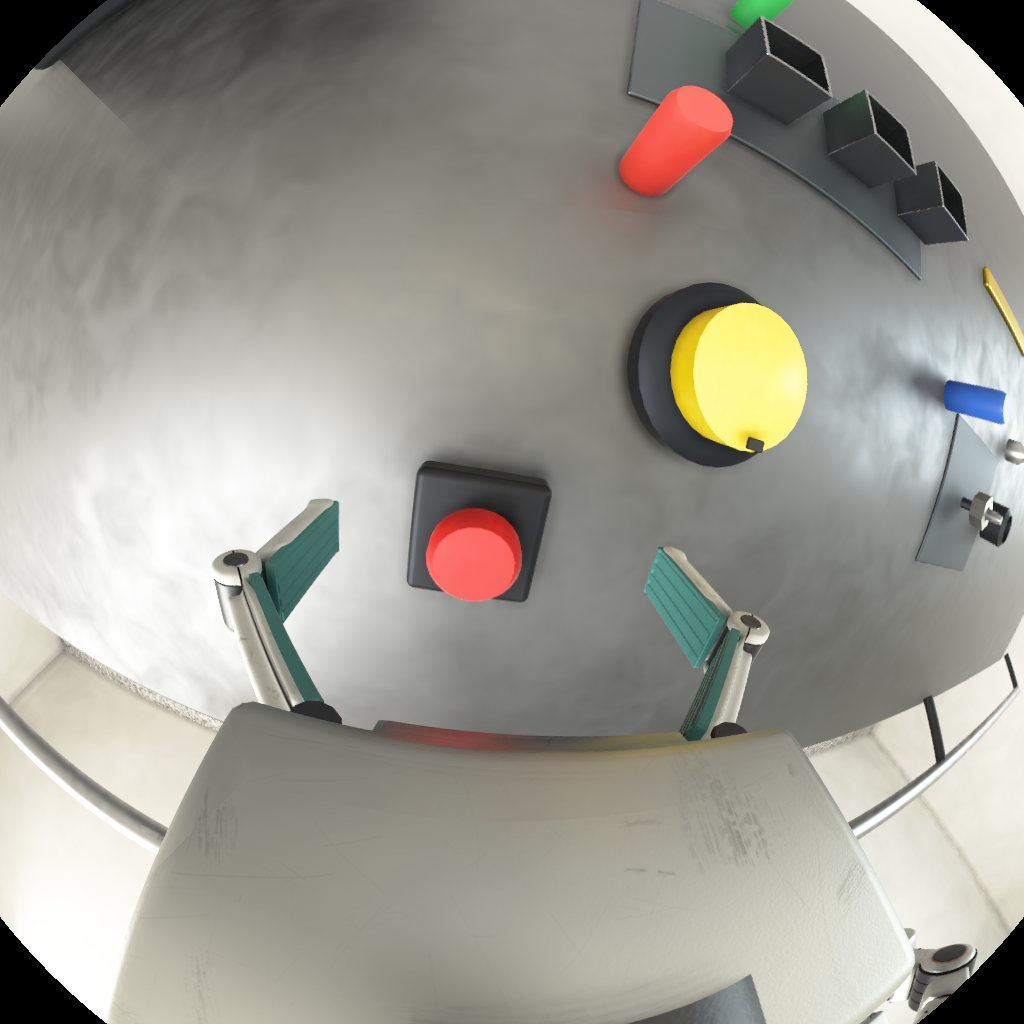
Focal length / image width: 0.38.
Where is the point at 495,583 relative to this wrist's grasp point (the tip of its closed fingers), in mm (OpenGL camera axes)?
(-3, -19, -20)

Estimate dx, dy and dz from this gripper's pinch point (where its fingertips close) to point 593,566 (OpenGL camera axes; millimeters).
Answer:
(58, -19, -79)

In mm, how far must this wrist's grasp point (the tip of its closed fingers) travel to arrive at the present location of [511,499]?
43

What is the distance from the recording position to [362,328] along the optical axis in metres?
0.194

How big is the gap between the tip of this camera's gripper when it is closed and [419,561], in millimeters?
66

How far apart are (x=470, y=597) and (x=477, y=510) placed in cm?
4.4

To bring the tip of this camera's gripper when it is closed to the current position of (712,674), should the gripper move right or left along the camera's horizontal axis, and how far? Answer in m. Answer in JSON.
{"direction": "right", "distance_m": 0.062}

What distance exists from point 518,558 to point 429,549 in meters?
0.044

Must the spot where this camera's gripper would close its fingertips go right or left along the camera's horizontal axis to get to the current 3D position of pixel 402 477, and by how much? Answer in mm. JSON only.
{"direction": "left", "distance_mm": 59}

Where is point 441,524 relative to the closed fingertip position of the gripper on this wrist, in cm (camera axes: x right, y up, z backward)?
(-2.9, 1.0, -1.8)

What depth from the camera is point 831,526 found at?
0.256 metres

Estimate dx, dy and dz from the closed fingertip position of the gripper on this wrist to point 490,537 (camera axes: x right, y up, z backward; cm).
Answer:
(-0.5, 0.4, -1.2)

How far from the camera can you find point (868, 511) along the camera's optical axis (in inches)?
10.01

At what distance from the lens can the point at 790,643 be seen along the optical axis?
296 millimetres

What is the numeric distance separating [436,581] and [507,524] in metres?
0.046

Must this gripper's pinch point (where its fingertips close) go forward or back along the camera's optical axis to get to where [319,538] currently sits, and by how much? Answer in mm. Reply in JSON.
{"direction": "back", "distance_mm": 31}

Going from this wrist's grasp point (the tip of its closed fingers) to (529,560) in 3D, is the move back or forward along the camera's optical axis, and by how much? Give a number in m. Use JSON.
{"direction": "forward", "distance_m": 0.048}

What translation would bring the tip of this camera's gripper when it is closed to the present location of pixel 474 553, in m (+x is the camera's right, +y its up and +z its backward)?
(-0.013, -0.003, -0.014)

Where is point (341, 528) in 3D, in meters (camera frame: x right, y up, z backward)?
(-0.108, -0.010, -0.233)

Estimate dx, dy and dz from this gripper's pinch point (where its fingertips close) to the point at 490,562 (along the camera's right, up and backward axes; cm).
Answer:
(-0.5, -0.8, -1.6)
